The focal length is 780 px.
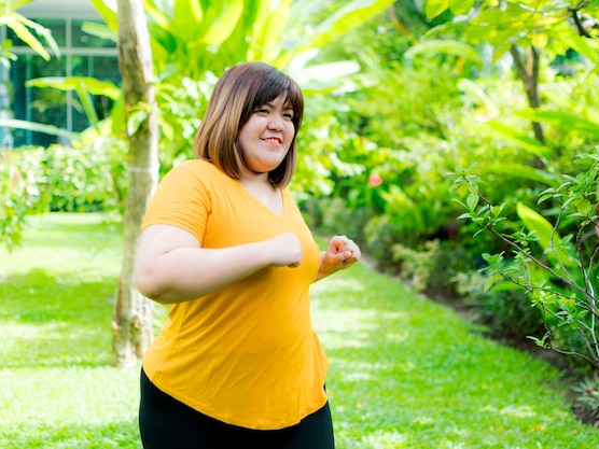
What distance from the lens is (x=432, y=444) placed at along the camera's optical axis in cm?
394

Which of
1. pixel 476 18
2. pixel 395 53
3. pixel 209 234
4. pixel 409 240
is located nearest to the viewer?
pixel 209 234

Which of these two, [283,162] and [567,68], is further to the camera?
[567,68]

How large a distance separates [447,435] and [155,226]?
281 cm

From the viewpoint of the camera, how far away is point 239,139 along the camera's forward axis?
2.01 meters

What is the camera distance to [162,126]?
616 cm

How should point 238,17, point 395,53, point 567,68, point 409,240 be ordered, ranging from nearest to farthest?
point 238,17 < point 409,240 < point 567,68 < point 395,53

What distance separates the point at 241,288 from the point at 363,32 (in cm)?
1643

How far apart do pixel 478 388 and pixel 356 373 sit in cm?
84

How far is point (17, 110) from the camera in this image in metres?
19.0

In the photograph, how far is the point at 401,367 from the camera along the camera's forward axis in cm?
554

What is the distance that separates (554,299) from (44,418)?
2823 millimetres

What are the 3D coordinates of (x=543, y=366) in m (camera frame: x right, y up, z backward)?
(1.75, -1.02, -5.58)

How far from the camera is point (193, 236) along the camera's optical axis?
1.78m

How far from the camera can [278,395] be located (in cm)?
199

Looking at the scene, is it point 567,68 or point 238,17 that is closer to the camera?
point 238,17

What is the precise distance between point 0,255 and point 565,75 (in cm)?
710

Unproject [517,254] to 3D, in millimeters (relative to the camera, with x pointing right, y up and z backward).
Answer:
(643, -89, -2289)

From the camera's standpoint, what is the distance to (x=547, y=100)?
26.5 ft

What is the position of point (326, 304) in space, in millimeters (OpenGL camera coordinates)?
(284, -826, -8046)

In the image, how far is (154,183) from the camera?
194 inches

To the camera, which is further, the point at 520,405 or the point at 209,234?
the point at 520,405

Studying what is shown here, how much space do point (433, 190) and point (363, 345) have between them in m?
3.26
